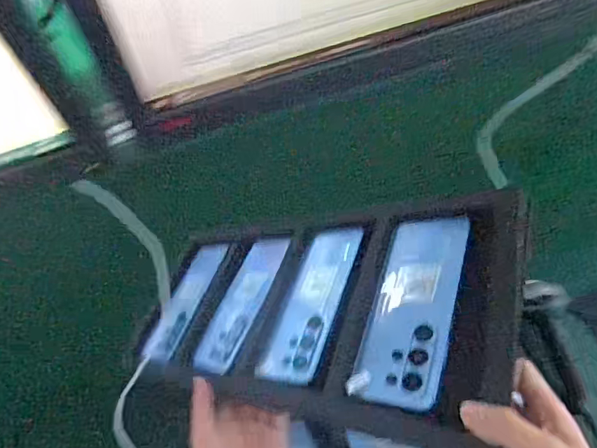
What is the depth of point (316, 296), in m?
0.493
